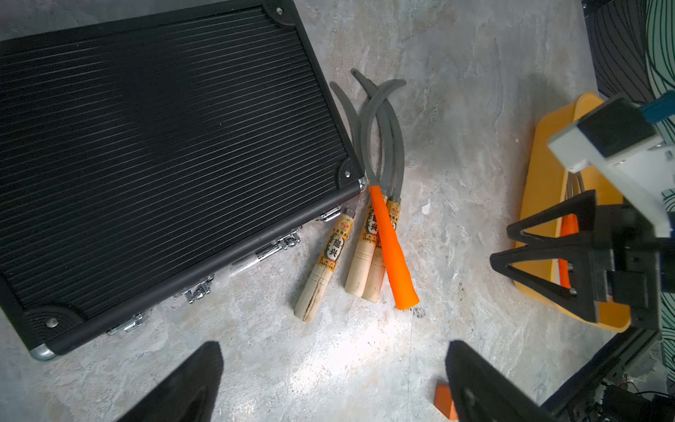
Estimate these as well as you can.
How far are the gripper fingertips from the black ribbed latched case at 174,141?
approximately 200 mm
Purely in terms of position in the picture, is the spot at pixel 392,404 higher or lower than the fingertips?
lower
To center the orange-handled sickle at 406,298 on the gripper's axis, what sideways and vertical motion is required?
88 mm to the right and 121 mm down
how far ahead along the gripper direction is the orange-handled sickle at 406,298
approximately 147 mm
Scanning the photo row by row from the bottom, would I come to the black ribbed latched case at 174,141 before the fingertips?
no
